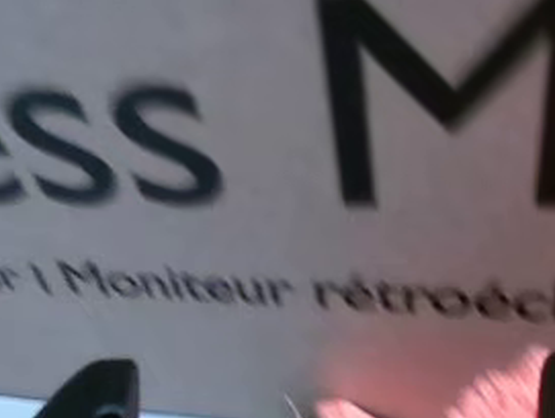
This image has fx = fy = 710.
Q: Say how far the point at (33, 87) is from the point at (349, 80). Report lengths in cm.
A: 7.8 centimeters
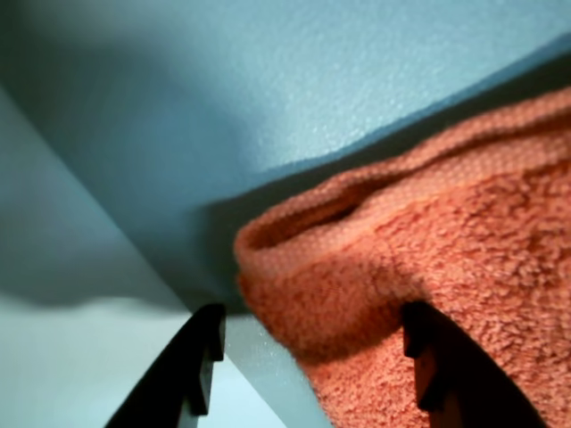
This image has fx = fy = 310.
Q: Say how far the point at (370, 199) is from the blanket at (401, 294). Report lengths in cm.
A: 3.9 centimeters
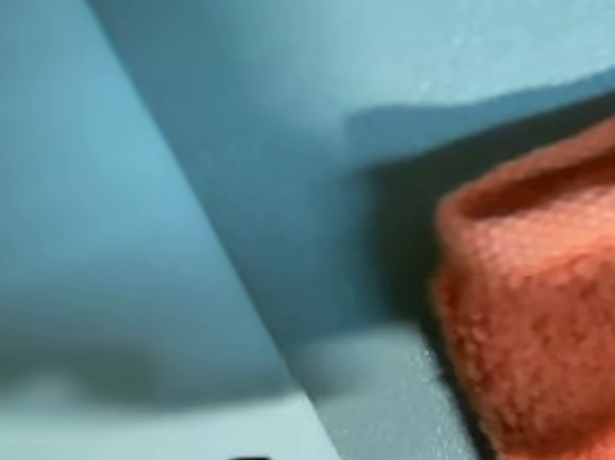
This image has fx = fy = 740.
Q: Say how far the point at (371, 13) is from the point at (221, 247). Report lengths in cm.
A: 4.6 centimeters
